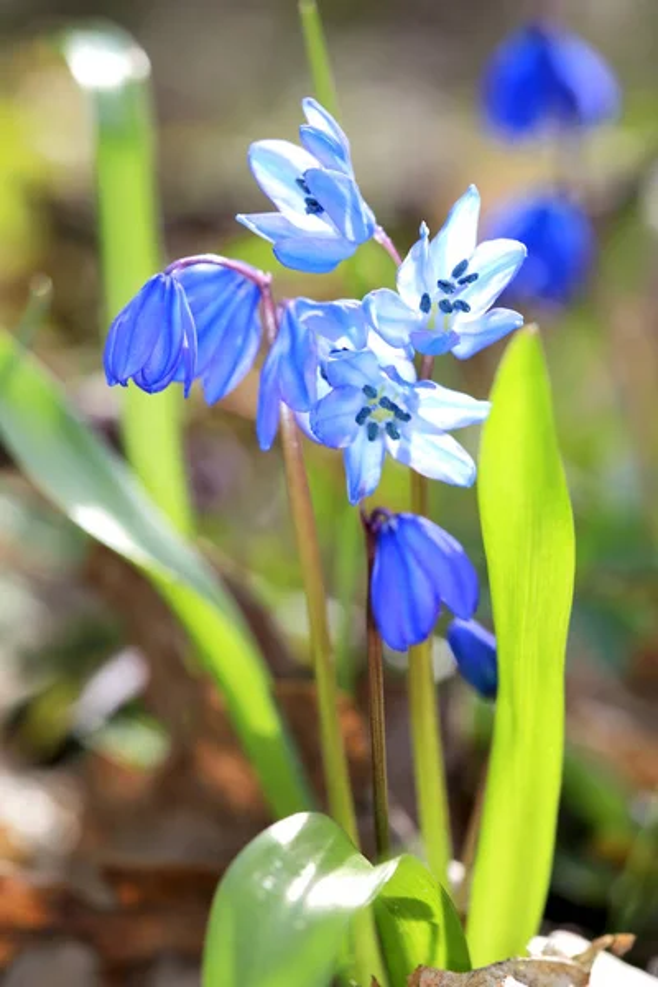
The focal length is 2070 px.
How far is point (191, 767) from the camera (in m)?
0.480
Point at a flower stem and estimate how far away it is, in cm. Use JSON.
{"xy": [313, 606], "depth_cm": 36.1}
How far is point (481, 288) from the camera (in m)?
0.321
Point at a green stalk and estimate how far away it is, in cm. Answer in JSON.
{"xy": [426, 722], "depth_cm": 36.7}
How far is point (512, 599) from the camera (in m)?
0.341
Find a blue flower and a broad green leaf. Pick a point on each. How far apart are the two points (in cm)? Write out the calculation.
Blue flower: at (392, 421), depth: about 32.2 cm
Broad green leaf: at (523, 648), depth: about 34.4 cm
Offset across the image: about 4.3 cm
Depth offset = 34.4 - 32.2 = 2.2 cm
Total distance = sqrt(offset across the image^2 + depth offset^2) = sqrt(4.3^2 + 2.2^2) = 4.8 cm
